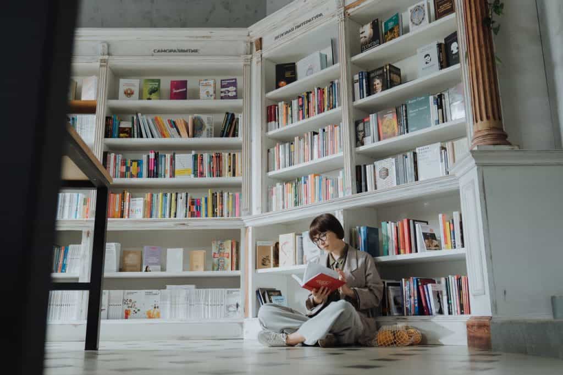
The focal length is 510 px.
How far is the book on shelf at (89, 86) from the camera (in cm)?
474.6
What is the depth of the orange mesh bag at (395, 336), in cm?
293.6
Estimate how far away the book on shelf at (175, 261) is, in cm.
446.9
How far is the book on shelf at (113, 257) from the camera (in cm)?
437.9
